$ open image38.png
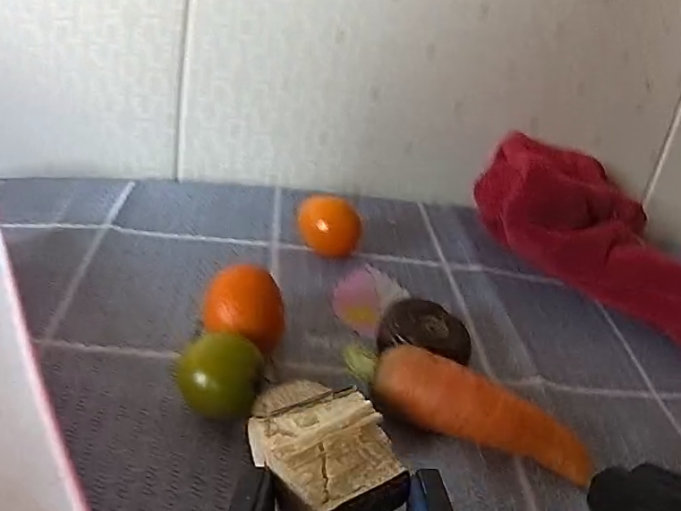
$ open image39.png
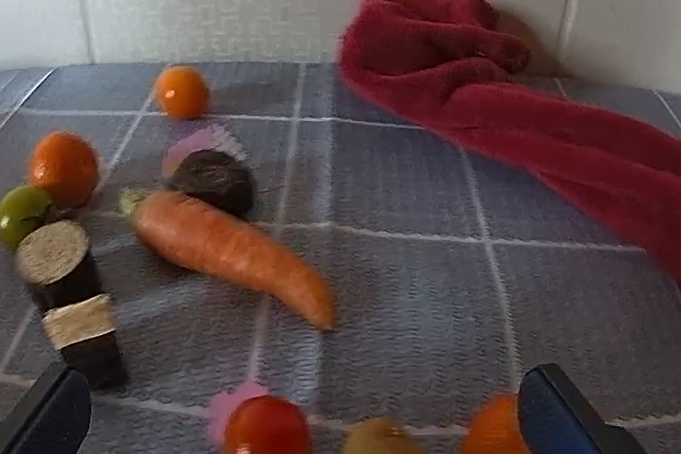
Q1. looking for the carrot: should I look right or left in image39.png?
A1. left

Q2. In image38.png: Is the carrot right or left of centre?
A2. right

